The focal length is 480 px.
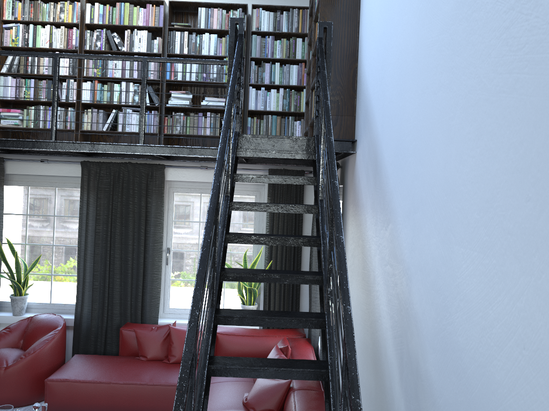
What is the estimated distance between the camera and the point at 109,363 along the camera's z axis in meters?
4.65

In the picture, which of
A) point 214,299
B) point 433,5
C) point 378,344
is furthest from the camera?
point 378,344

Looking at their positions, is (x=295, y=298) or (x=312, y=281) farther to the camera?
(x=295, y=298)

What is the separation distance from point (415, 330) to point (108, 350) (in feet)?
14.4

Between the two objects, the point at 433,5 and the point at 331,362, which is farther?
the point at 331,362

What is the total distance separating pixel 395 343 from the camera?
6.98 ft

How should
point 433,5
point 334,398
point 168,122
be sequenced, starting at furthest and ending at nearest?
point 168,122, point 334,398, point 433,5

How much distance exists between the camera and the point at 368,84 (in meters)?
3.01

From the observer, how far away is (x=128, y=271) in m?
5.26

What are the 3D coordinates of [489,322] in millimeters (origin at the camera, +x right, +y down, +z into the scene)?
(561, 356, 1241)

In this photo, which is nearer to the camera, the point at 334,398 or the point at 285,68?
the point at 334,398

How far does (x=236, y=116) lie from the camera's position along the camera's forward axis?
3266 millimetres

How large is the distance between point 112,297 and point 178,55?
2784mm

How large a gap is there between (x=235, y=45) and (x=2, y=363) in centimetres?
366

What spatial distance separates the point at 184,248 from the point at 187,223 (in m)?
0.29

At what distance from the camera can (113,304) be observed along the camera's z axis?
17.2ft

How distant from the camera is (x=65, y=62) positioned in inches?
203

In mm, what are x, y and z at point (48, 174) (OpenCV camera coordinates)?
(-2565, -134, 5393)

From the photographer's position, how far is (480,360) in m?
1.28

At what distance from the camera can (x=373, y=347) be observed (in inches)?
101

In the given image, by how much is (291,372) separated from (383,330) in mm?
547

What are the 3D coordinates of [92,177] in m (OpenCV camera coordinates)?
(-2.02, -0.10, 5.28)

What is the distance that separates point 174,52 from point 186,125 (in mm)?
809
